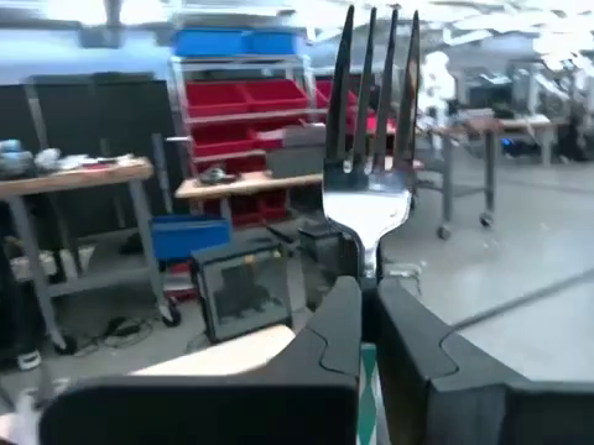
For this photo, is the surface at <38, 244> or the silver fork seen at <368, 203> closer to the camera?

the silver fork seen at <368, 203>

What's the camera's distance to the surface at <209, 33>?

3.33 m

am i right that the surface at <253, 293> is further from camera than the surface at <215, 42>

no

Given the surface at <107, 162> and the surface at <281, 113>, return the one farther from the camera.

the surface at <281, 113>

